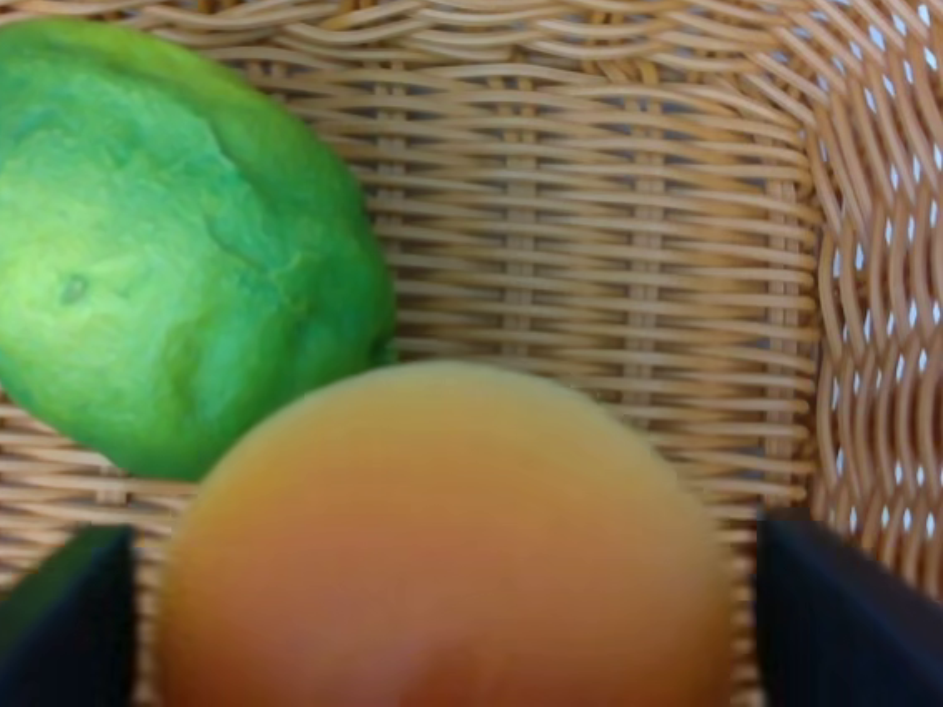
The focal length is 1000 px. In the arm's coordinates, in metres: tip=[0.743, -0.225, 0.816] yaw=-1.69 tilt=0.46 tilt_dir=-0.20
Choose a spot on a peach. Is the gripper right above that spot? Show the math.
Peach: at (444, 559)
Spot straight below the gripper: (447, 571)
Offset right in the image ≈ -0.003 m
Offset up in the image ≈ 0.007 m
Image right, in the arm's axes = (cos(yaw), sin(yaw)) = (cos(-1.69), sin(-1.69)) = (-0.119, -0.993)
Image up, in the arm's axes = (-sin(yaw), cos(yaw)) = (0.993, -0.119)
Move = offset right · image right + offset up · image up = -0.003 · (-0.119, -0.993) + 0.007 · (0.993, -0.119) = (0.007, 0.002) m
Goal = tip + move = (0.743, -0.225) + (0.007, 0.002) = (0.750, -0.223) m
Distance to move = √(0.007² + 0.002²) = 0.007 m
Lined up (within 0.02 m)? 0.007 < 0.02, so yes
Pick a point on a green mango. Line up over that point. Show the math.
Green mango: at (130, 242)
Spot straight below the gripper: (447, 571)
Offset right in the image ≈ -0.040 m
Offset up in the image ≈ 0.042 m
Image right, in the arm's axes = (cos(yaw), sin(yaw)) = (cos(-1.69), sin(-1.69)) = (-0.119, -0.993)
Image up, in the arm's axes = (-sin(yaw), cos(yaw)) = (0.993, -0.119)
Move = offset right · image right + offset up · image up = -0.040 · (-0.119, -0.993) + 0.042 · (0.993, -0.119) = (0.046, 0.035) m
Goal = tip + move = (0.743, -0.225) + (0.046, 0.035) = (0.789, -0.190) m
Distance to move = √(0.046² + 0.035²) = 0.058 m
Lined up before the move (within 0.02 m)? 0.058 ≥ 0.02, so no
